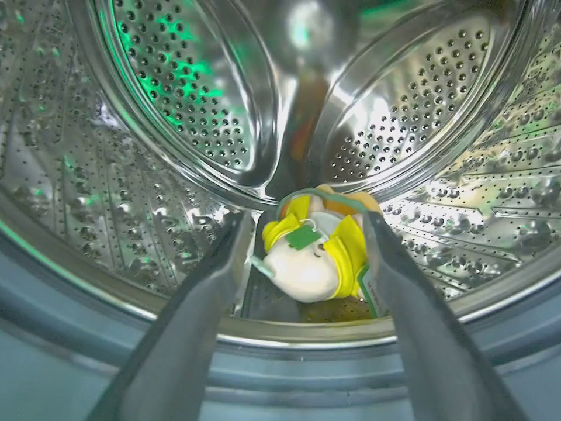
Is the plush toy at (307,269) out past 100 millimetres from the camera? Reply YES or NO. YES
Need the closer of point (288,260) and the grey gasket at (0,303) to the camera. the grey gasket at (0,303)
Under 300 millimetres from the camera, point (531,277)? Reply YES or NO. YES
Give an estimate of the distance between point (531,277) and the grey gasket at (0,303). roughly 251 millimetres
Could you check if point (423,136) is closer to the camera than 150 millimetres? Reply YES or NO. NO
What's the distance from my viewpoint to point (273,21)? roughly 335 millimetres
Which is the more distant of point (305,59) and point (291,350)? point (305,59)
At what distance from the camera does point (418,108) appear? roughly 370 millimetres
